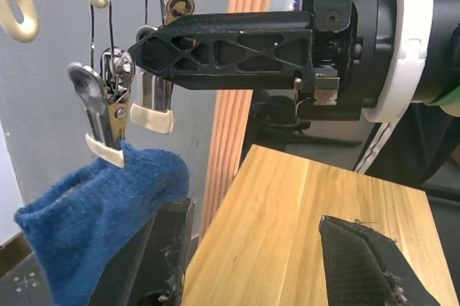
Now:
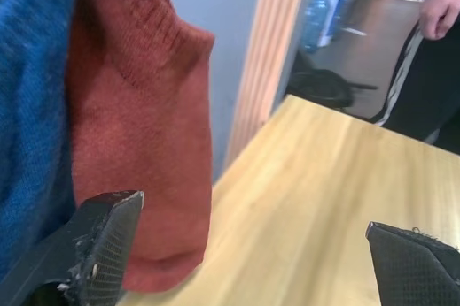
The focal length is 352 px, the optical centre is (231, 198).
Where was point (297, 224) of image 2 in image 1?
[275, 270]
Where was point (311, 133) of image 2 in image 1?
[276, 182]
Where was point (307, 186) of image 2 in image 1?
[279, 233]
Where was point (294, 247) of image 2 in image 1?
[276, 292]
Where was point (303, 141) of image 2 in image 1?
[270, 190]
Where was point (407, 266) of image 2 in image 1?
on the gripper
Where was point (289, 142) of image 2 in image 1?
[258, 193]
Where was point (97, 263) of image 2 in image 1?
on the gripper
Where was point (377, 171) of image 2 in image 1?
[336, 211]
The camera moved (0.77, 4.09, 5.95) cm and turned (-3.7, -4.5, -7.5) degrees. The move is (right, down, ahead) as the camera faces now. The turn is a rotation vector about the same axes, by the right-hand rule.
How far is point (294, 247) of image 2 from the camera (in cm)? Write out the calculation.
Same point in image 1: (276, 292)
Lens distortion: small
Corrected for the turn = (276, 292) rotated by (3.7, 4.5, 7.5) degrees = (292, 276)
Parallax in y = 276 − 247 = 29 px
Pixels from centre = 276 − 198 = 78 px
Depth = (focal length × move down − pixels from centre × move ahead) ÷ parallax = (352 × 4.09 − 78 × 5.95) ÷ 29 = (1439.68 − 464.1) ÷ 29 = 975.58 ÷ 29 = 33.6 cm
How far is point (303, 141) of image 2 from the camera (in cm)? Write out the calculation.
Same point in image 1: (270, 190)
Lens distortion: small
Corrected for the turn = (270, 190) rotated by (3.7, 4.5, 7.5) degrees = (301, 174)
Parallax in y = 174 − 141 = 33 px
Pixels from centre = 174 − 198 = -24 px
Depth = (focal length × move down − pixels from centre × move ahead) ÷ parallax = (352 × 4.09 − (-24) × 5.95) ÷ 33 = (1439.68 − (-142.8)) ÷ 33 = 1582.48 ÷ 33 = 48.0 cm
